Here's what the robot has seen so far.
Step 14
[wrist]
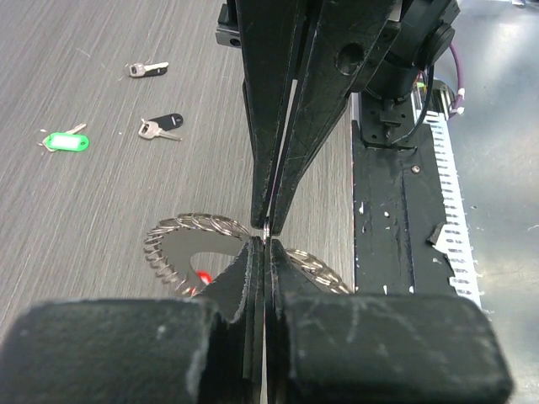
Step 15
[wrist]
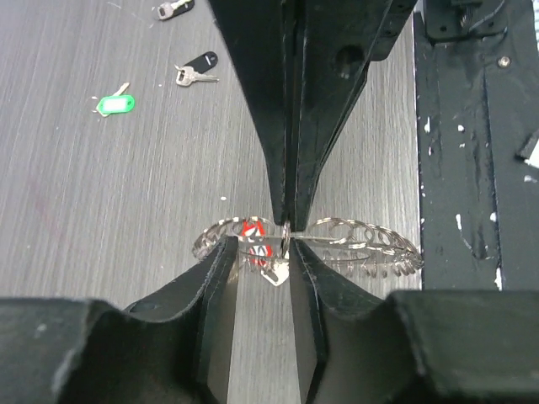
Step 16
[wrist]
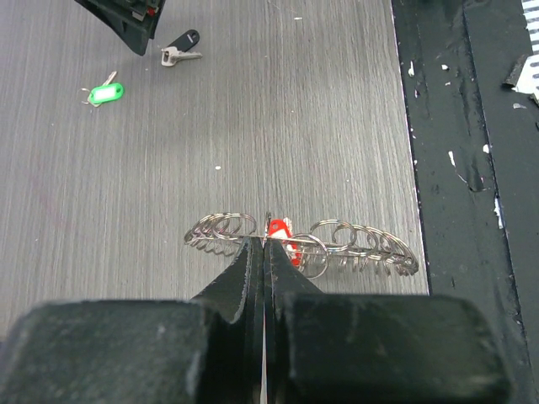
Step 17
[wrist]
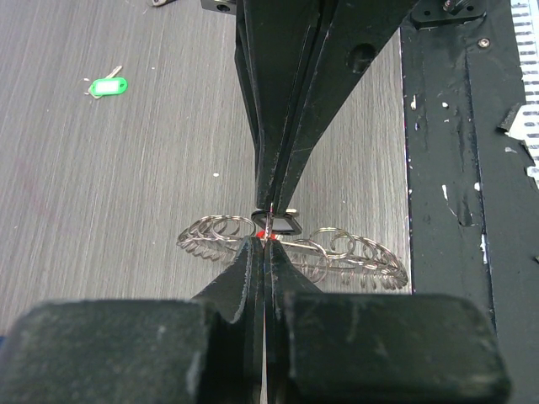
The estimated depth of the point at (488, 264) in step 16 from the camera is 26 centimeters.
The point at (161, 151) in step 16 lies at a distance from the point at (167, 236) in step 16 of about 10 centimeters.
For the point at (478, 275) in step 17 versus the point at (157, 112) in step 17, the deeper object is the point at (157, 112) in step 17.
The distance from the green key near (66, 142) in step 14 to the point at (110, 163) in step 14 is 6 centimeters.
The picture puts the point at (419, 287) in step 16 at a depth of 27 centimeters.
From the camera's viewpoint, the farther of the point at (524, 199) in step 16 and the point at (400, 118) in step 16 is the point at (400, 118) in step 16.
